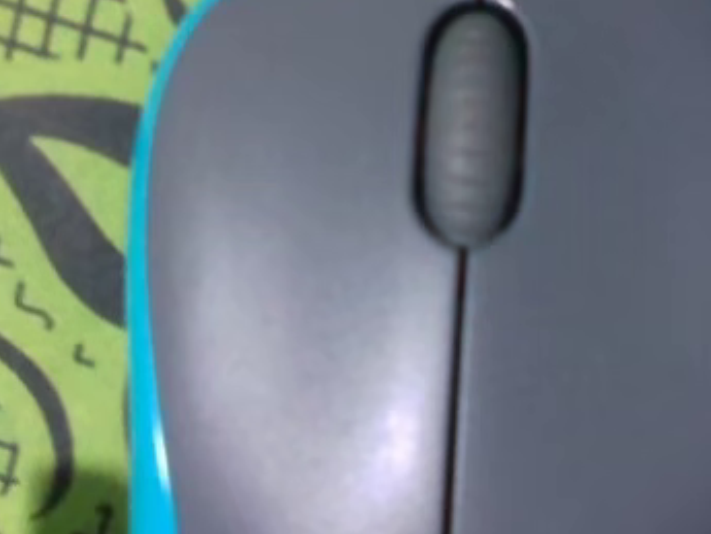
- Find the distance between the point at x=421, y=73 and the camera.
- 10.0 centimeters
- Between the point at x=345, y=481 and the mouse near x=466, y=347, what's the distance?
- 1.4 centimeters
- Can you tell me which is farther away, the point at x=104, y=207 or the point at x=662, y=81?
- the point at x=104, y=207
